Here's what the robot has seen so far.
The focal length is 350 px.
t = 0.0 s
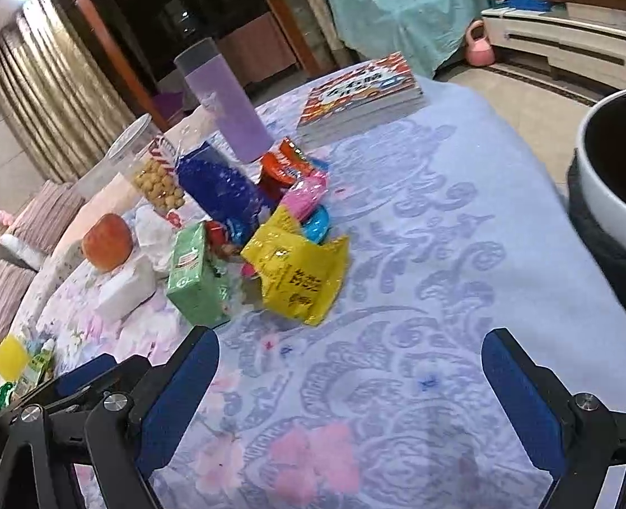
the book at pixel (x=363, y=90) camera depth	40.4cm.
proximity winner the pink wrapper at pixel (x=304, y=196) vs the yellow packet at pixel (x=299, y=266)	The yellow packet.
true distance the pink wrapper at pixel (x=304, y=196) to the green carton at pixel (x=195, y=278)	10.3cm.
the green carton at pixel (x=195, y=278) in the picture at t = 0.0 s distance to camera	23.9cm.
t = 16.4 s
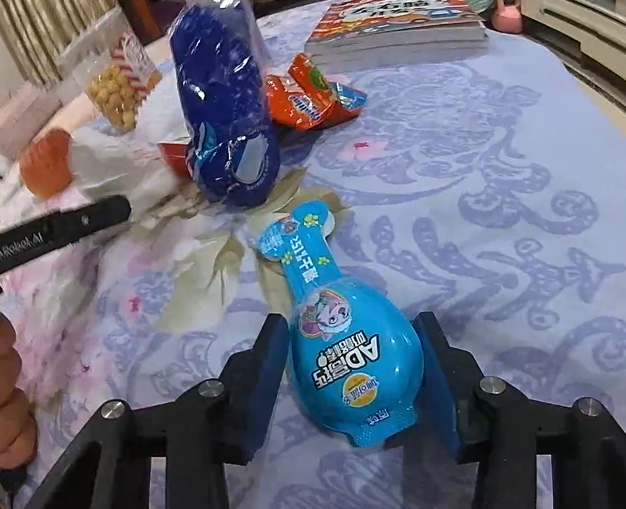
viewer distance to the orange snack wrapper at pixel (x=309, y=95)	19.9cm.
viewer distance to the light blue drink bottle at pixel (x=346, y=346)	10.1cm.
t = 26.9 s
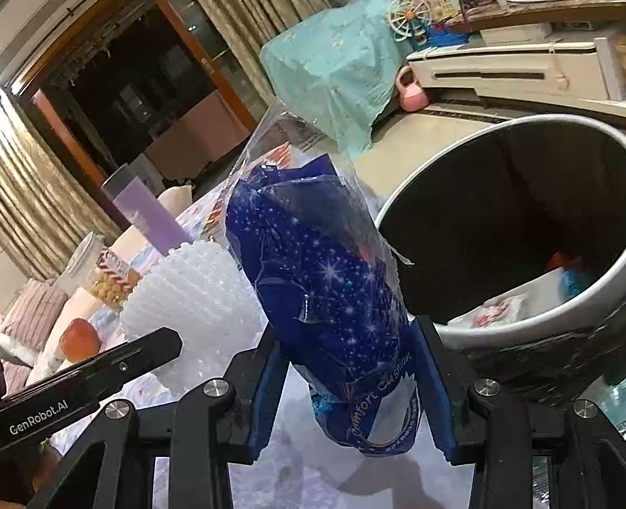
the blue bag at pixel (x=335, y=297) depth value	9.0cm.
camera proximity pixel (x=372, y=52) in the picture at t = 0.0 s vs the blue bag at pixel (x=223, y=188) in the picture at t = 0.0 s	The blue bag at pixel (x=223, y=188) in the picture at t = 0.0 s.
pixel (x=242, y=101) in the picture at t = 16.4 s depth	15.2cm.
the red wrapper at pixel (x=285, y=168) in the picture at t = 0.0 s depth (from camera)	32.0cm.
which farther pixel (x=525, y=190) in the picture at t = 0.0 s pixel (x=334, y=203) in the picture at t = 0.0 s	Pixel (x=334, y=203) in the picture at t = 0.0 s.
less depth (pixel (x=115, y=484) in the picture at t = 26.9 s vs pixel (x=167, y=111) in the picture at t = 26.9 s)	Pixel (x=115, y=484) in the picture at t = 26.9 s.
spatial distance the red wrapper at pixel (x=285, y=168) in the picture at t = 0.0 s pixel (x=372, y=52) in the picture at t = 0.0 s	183.8cm.
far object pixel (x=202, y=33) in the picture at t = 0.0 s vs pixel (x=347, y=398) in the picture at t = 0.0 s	Pixel (x=202, y=33) in the picture at t = 0.0 s.
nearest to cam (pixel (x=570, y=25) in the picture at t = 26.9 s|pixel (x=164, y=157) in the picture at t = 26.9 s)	Pixel (x=570, y=25) in the picture at t = 26.9 s.
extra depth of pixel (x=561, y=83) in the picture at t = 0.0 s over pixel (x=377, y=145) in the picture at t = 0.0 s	69.9cm.
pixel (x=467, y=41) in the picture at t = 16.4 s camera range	21.8cm.
